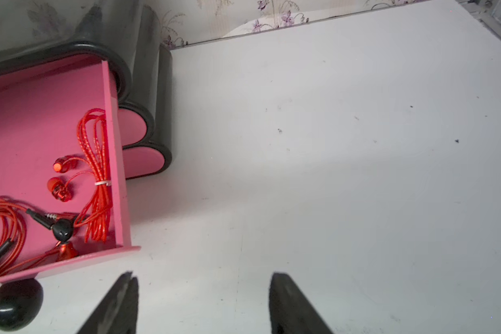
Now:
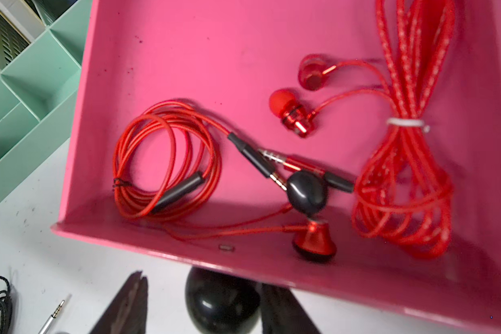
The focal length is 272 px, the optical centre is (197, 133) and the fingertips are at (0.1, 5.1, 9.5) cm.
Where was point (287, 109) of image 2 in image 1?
[54, 186]
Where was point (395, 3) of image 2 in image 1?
[91, 130]
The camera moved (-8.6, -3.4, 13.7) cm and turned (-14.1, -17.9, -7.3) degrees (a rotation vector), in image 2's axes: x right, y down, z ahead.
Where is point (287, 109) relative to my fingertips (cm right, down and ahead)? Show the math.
Same point in image 1: (54, 186)
Lens distortion: small
Without the rotation = (54, 186) rotated by (14.1, 17.9, 7.3) degrees = (150, 105)
Disparity in x = 150 - 287 = -137 px
Pixels from centre = 150 - 197 = -47 px
Depth = (focal length × move right - pixels from centre × move ahead) / disparity = (272 × (-8.6) - (-47) × 13.7) / (-137) = (-2339.2 - (-643.9)) / (-137) = -1695.3 / (-137) = 12.4 cm
Right of the camera = (x - centre x) × depth / focal length = (287 - 197) × 12.4 / 272 = 4.1 cm
Down from the camera = (y - centre y) × depth / focal length = (109 - 133) × 12.4 / 272 = -1.1 cm
From the fingertips = (right, down, depth) - fingertips = (4.1, -1.1, 12.4) - (0.1, 5.1, 9.5) = (4.0, -6.2, 2.9) cm
If I closed now, would that point be between the fingertips? no
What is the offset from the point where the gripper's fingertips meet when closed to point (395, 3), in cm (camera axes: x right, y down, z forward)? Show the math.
Same point in image 1: (91, 130)
Lens distortion: small
Without the rotation = (91, 130) rotated by (14.1, 17.9, 7.3) degrees = (184, 56)
Disparity in x = 184 - 395 = -211 px
Pixels from centre = 184 - 197 = -13 px
Depth = (focal length × move right - pixels from centre × move ahead) / disparity = (272 × (-8.6) - (-13) × 13.7) / (-211) = (-2339.2 - (-178.1)) / (-211) = -2161.1 / (-211) = 10.2 cm
Right of the camera ≈ 7.4 cm
Down from the camera ≈ -4.6 cm
From the fingertips = (right, down, depth) - fingertips = (7.4, -4.6, 10.2) - (0.1, 5.1, 9.5) = (7.3, -9.7, 0.7) cm
If I closed now, would that point be between the fingertips? no
